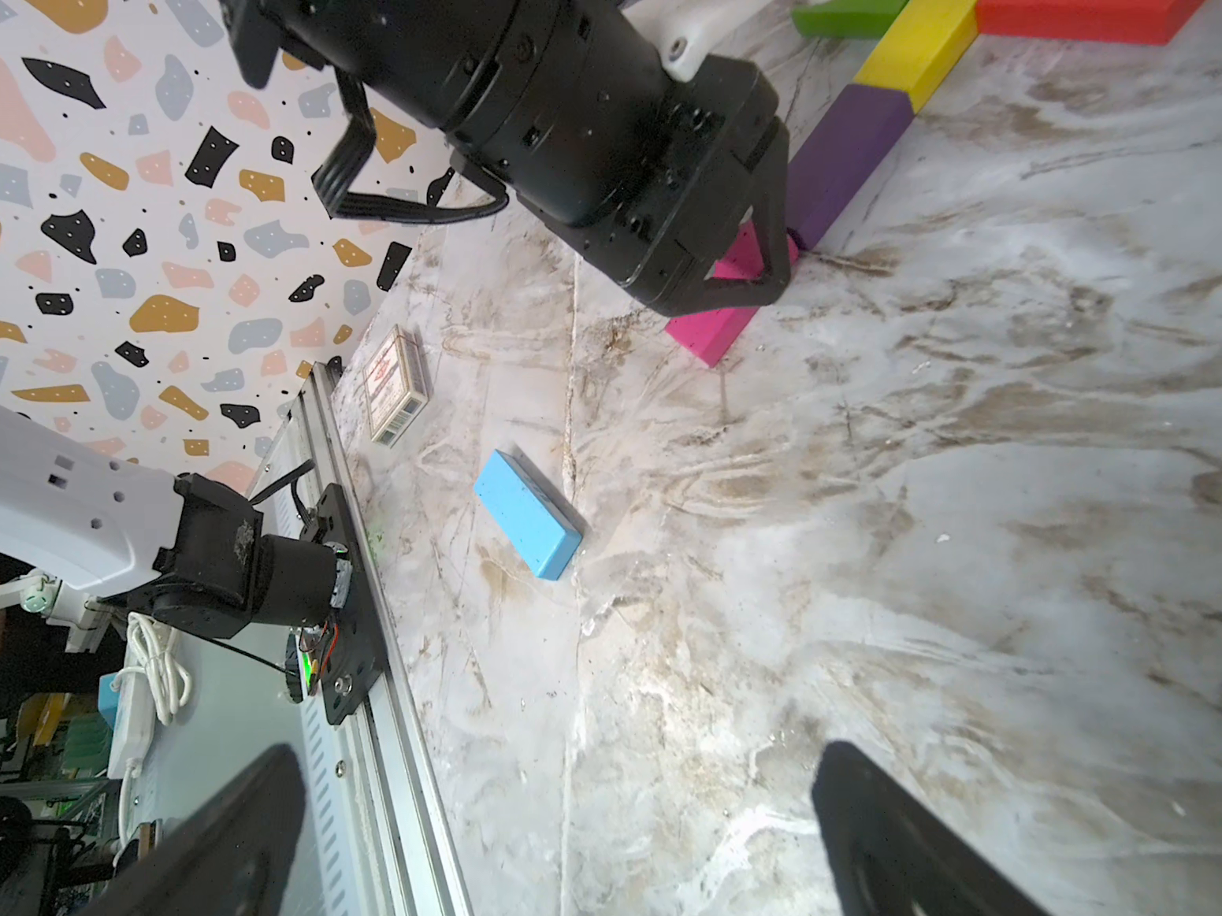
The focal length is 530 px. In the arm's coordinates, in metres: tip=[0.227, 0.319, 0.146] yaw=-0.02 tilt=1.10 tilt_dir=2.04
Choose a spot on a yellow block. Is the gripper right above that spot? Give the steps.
Yellow block: at (916, 53)
Where the gripper would land: (819, 760)
Error right in the picture ≈ 0.092 m
Error up in the picture ≈ 0.238 m
Picture right, in the arm's axes = (cos(yaw), sin(yaw)) = (cos(-0.02), sin(-0.02)) = (1.000, -0.020)
Picture up, in the arm's axes = (-sin(yaw), cos(yaw)) = (0.020, 1.000)
Move = error right * picture right + error up * picture up = 0.092 * (1.000, -0.020) + 0.238 * (0.020, 1.000) = (0.097, 0.236) m
New position = tip + move = (0.227, 0.319) + (0.097, 0.236) = (0.324, 0.555) m
Length of the move = sqrt(0.097^2 + 0.236^2) = 0.255 m
Lined up (within 0.02 m)? 0.255 >= 0.02, so no
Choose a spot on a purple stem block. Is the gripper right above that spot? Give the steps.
Purple stem block: at (869, 116)
Where the gripper would land: (819, 760)
Error right in the picture ≈ 0.072 m
Error up in the picture ≈ 0.223 m
Picture right, in the arm's axes = (cos(yaw), sin(yaw)) = (cos(-0.02), sin(-0.02)) = (1.000, -0.020)
Picture up, in the arm's axes = (-sin(yaw), cos(yaw)) = (0.020, 1.000)
Move = error right * picture right + error up * picture up = 0.072 * (1.000, -0.020) + 0.223 * (0.020, 1.000) = (0.076, 0.222) m
New position = tip + move = (0.227, 0.319) + (0.076, 0.222) = (0.303, 0.541) m
Length of the move = sqrt(0.076^2 + 0.222^2) = 0.235 m
Lined up (within 0.02 m)? 0.235 >= 0.02, so no
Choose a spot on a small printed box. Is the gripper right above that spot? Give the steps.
Small printed box: at (396, 372)
Where the gripper would land: (819, 760)
Error right in the picture ≈ -0.280 m
Error up in the picture ≈ 0.264 m
Picture right, in the arm's axes = (cos(yaw), sin(yaw)) = (cos(-0.02), sin(-0.02)) = (1.000, -0.020)
Picture up, in the arm's axes = (-sin(yaw), cos(yaw)) = (0.020, 1.000)
Move = error right * picture right + error up * picture up = -0.280 * (1.000, -0.020) + 0.264 * (0.020, 1.000) = (-0.275, 0.270) m
New position = tip + move = (0.227, 0.319) + (-0.275, 0.270) = (-0.048, 0.589) m
Length of the move = sqrt((-0.275)^2 + 0.270^2) = 0.385 m
Lined up (within 0.02 m)? 0.385 >= 0.02, so no
